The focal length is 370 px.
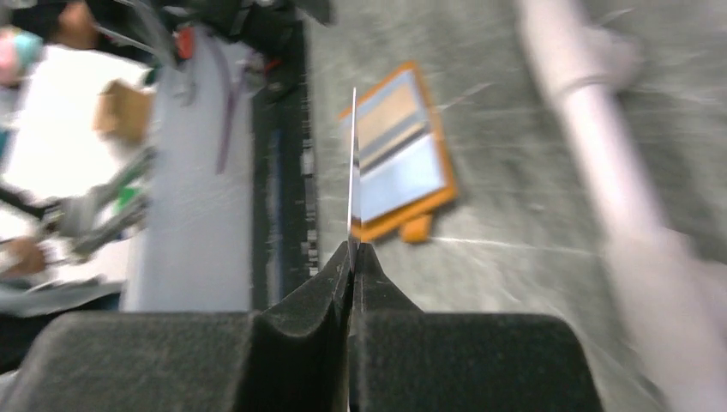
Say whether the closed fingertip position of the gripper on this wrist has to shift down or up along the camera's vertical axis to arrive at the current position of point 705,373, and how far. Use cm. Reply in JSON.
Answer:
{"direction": "down", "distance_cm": 4.8}

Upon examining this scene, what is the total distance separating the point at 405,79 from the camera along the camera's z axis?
0.36 meters

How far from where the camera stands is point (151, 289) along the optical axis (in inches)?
26.31

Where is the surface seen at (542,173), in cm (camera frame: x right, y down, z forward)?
(12.3, -2.2, 26.5)

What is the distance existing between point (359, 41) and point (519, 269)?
1.043ft

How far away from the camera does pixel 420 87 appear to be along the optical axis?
1.181 feet

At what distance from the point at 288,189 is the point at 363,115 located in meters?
0.14

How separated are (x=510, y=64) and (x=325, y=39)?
0.898ft

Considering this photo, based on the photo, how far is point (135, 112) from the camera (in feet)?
7.56

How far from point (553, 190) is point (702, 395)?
0.14 meters

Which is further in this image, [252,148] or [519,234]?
[252,148]

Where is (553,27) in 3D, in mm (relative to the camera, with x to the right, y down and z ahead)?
(108, -104, 217)

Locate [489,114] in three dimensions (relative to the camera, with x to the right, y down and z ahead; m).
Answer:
(0.097, -0.073, 0.304)

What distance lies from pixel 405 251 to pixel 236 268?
10.74 inches

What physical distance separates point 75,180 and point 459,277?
2690 mm

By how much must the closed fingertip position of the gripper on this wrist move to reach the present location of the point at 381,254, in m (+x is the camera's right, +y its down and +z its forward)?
(0.016, 0.028, 0.195)

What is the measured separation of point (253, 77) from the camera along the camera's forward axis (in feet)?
1.92

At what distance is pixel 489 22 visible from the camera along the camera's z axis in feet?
1.06

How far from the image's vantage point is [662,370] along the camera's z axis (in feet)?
0.51

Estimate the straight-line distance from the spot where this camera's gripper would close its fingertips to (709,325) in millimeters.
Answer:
149

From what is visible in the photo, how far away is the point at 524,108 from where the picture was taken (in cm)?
28.5

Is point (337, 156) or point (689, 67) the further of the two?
point (337, 156)

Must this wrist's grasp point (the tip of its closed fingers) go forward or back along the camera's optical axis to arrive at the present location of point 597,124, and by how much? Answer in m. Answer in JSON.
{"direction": "forward", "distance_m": 0.046}

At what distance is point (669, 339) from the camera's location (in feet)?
0.51

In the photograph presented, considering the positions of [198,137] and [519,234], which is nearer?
[519,234]

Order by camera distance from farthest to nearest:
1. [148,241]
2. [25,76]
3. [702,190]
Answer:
[25,76] > [148,241] > [702,190]

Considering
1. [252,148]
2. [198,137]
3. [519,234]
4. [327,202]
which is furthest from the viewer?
[198,137]
